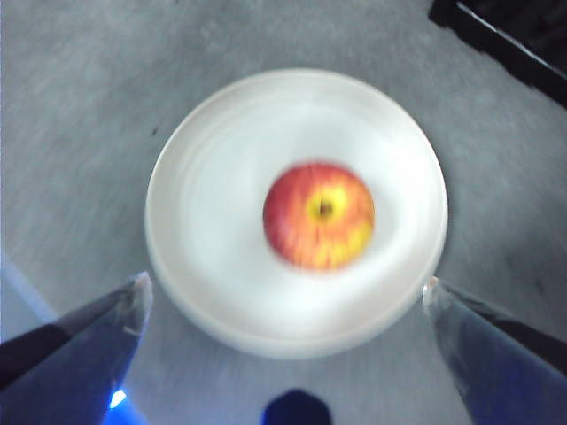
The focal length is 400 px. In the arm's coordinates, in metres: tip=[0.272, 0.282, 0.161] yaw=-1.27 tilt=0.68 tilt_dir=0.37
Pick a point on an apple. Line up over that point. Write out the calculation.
Apple: pixel (317, 205)
Spot straight below the gripper: (299, 313)
Offset right in the image ≈ 0.012 m
Offset up in the image ≈ 0.054 m
Image right, in the arm's axes = (cos(yaw), sin(yaw)) = (cos(-1.27), sin(-1.27)) = (0.296, -0.955)
Image up, in the arm's axes = (-sin(yaw), cos(yaw)) = (0.955, 0.296)
Move = offset right · image right + offset up · image up = 0.012 · (0.296, -0.955) + 0.054 · (0.955, 0.296) = (0.055, 0.005) m
Target = tip + move = (0.272, 0.282) + (0.055, 0.005) = (0.327, 0.287) m
Distance to move = √(0.055² + 0.005²) = 0.055 m
Already lined up (within 0.02 m)? 0.055 ≥ 0.02, so no
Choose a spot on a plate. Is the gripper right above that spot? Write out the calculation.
Plate: pixel (275, 119)
Spot straight below the gripper: (299, 313)
Offset right in the image ≈ -0.020 m
Offset up in the image ≈ 0.146 m
Image right, in the arm's axes = (cos(yaw), sin(yaw)) = (cos(-1.27), sin(-1.27)) = (0.296, -0.955)
Image up, in the arm's axes = (-sin(yaw), cos(yaw)) = (0.955, 0.296)
Move = offset right · image right + offset up · image up = -0.020 · (0.296, -0.955) + 0.146 · (0.955, 0.296) = (0.134, 0.062) m
Target = tip + move = (0.272, 0.282) + (0.134, 0.062) = (0.406, 0.344) m
Distance to move = √(0.134² + 0.062²) = 0.148 m
Lined up (within 0.02 m)? 0.148 ≥ 0.02, so no
